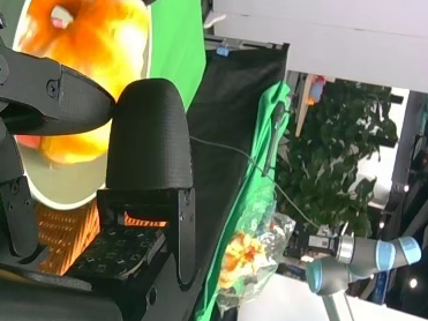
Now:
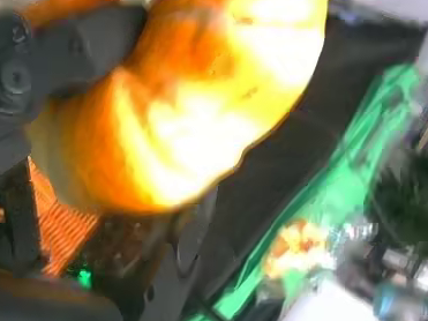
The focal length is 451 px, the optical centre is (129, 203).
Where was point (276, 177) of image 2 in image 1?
[208, 203]
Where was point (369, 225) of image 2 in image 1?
[292, 222]
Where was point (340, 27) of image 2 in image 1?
[220, 62]
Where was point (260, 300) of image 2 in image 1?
[223, 312]
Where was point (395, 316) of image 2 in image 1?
[328, 288]
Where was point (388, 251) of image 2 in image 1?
[311, 238]
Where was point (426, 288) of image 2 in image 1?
[348, 259]
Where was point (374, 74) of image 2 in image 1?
[259, 96]
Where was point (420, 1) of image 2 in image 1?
[264, 15]
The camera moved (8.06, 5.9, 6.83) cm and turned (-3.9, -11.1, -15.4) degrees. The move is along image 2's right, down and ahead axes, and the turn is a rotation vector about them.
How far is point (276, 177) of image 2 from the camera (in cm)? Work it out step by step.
Same point in image 1: (208, 203)
Lens distortion: small
With the camera's turn undone = (208, 203) rotated by (3.9, 11.1, 15.4) degrees = (303, 206)
Disparity in y = 206 - 177 = 29 px
Pixels from centre = 206 - 203 = 3 px
Depth = (focal length * move down - pixels from centre * move ahead) / disparity = (451 * 5.9 - 3 * 6.83) / 29 = (2660.9 - 20.49) / 29 = 2640.41 / 29 = 91.0 cm
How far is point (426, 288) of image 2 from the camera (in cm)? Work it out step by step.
Same point in image 1: (348, 259)
Lens distortion: too large to triangulate
Estimated depth: about 97.6 cm
